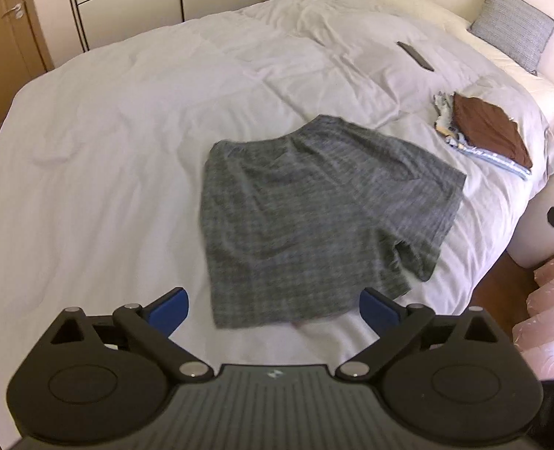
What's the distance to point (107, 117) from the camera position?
20.5 inches
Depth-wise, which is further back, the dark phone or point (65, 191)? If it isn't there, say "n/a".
the dark phone
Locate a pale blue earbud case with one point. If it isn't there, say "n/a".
n/a
